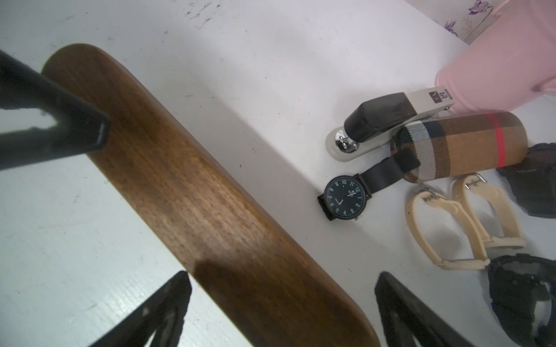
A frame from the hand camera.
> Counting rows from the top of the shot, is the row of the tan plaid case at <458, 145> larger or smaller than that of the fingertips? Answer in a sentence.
The row number is smaller for the tan plaid case at <458, 145>.
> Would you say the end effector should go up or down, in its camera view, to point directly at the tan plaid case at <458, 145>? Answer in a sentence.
From the wrist cam's viewpoint, getting the tool on the tan plaid case at <458, 145> means going up.
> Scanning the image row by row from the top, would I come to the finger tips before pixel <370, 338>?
Yes.
